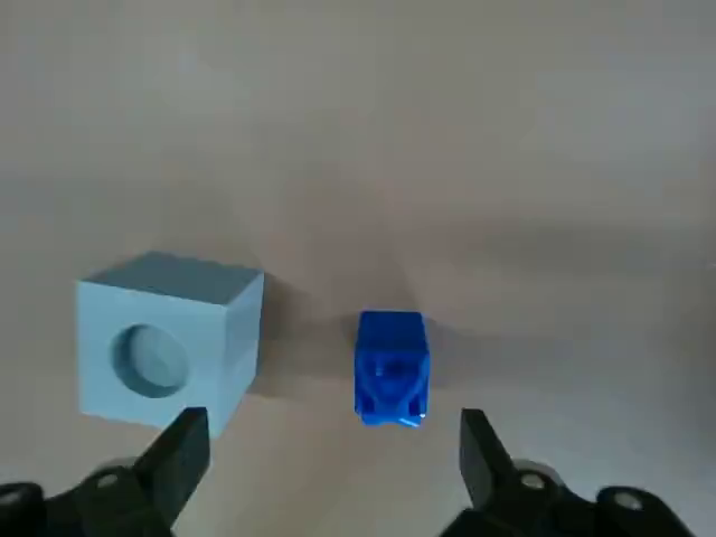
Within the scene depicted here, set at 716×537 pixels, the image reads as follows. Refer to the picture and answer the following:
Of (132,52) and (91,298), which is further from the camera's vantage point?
(132,52)

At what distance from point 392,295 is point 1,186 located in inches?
11.73

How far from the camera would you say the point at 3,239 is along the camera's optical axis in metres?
0.33

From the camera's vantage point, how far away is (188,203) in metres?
0.31

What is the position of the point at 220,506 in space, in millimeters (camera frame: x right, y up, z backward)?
(-122, -204, -379)

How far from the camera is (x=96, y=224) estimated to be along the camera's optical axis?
0.32m

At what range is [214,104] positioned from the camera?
0.29 m

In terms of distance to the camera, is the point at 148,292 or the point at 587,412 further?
the point at 587,412

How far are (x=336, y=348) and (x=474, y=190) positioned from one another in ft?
0.50

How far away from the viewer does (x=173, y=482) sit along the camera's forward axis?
115 mm

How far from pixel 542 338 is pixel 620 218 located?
0.324 ft

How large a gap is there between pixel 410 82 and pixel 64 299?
0.31 m

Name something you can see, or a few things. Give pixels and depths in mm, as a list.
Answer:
- toy (392, 367): 256 mm

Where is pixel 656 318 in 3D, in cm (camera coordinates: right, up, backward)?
(21.3, -3.1, -30.9)

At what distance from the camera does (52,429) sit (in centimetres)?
37.0

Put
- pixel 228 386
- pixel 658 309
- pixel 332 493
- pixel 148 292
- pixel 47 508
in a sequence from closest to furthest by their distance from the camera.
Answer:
1. pixel 47 508
2. pixel 148 292
3. pixel 228 386
4. pixel 658 309
5. pixel 332 493

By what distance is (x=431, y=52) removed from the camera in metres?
0.28

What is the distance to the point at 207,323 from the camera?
0.25 meters
